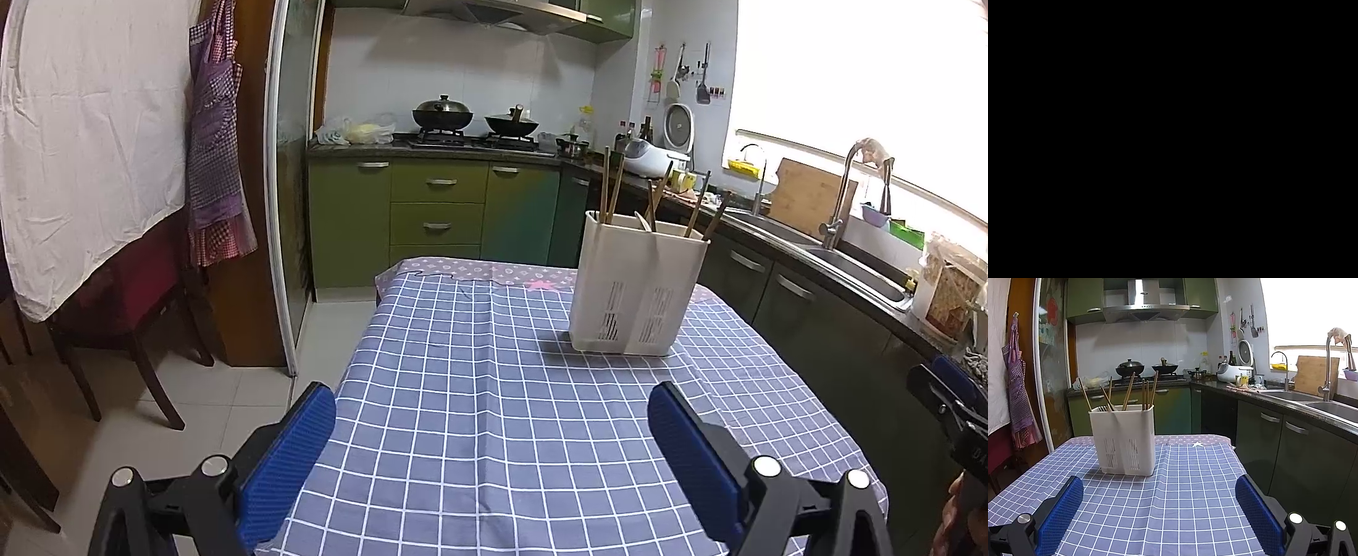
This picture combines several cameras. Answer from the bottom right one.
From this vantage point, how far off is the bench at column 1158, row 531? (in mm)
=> 273 millimetres
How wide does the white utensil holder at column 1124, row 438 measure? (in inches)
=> 5.6 inches
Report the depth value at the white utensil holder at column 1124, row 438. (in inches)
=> 16.3 inches
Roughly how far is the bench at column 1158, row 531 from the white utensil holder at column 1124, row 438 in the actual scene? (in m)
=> 0.212 metres
